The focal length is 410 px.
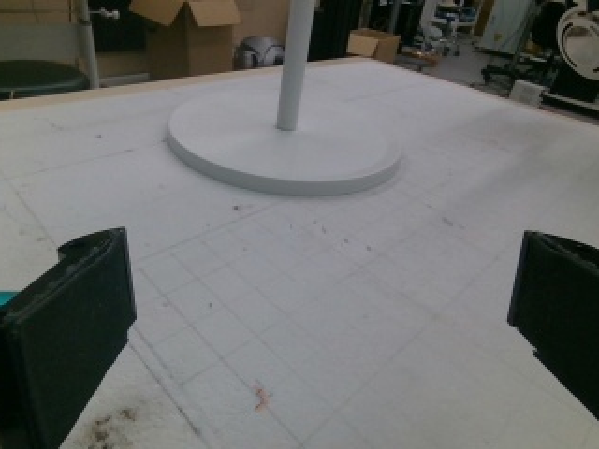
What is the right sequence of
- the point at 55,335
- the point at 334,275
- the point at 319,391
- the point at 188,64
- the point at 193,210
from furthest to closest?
the point at 188,64 > the point at 193,210 > the point at 334,275 > the point at 319,391 > the point at 55,335

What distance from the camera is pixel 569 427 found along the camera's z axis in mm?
170

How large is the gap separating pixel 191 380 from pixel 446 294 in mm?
142

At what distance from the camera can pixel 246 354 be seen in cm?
17.5

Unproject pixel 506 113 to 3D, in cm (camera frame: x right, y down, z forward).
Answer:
(27.7, -15.0, 55.7)

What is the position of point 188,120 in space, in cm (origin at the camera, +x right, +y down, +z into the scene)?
(-10.0, -9.3, 35.9)

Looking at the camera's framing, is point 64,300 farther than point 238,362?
No

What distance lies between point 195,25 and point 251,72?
1.704 m

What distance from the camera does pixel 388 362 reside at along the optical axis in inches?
7.22

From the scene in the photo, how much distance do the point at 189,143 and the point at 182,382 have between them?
210 millimetres

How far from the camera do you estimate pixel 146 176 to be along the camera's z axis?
290 millimetres

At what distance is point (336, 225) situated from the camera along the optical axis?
0.270 m

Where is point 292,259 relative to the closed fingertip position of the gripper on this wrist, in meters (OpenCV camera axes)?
(-0.008, 0.012, 0.121)

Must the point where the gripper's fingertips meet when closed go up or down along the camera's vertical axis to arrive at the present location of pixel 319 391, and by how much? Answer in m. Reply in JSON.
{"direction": "down", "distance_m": 0.061}

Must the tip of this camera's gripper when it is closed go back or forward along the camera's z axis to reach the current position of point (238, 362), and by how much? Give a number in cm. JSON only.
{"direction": "forward", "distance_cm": 5.8}

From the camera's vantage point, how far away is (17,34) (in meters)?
1.569

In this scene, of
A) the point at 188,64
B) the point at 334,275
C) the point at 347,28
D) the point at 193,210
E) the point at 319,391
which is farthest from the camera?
the point at 347,28

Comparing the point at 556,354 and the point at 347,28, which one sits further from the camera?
the point at 347,28

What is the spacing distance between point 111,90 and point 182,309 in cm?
34.3

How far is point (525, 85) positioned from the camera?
2.945 m

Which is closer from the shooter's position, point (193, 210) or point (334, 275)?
point (334, 275)

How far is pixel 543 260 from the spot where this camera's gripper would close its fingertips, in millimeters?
54

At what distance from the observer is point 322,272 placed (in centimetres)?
22.9

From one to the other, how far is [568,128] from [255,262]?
0.505 meters

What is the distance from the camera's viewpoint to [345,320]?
200 millimetres

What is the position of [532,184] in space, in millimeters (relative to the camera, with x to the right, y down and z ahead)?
(207, -36, 370)

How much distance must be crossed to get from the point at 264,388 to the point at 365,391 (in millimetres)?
42
